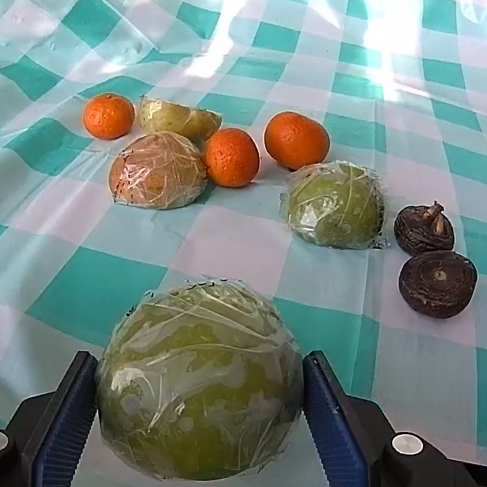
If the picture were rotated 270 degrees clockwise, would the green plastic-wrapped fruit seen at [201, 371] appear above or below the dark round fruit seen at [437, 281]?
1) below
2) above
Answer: 1
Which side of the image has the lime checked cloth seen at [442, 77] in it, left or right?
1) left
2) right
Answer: 2
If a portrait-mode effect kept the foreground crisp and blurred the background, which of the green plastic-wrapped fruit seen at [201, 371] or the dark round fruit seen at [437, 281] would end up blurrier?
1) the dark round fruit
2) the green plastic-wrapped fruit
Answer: 1
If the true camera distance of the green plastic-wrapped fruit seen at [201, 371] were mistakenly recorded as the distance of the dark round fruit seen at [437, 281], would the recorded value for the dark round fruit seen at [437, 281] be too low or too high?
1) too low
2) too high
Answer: 1
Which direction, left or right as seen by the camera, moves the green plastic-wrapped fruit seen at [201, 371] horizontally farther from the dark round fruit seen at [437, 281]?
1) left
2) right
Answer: 1
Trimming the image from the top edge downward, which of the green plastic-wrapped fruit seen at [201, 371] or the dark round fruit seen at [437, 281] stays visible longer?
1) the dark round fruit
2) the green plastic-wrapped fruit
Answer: 2
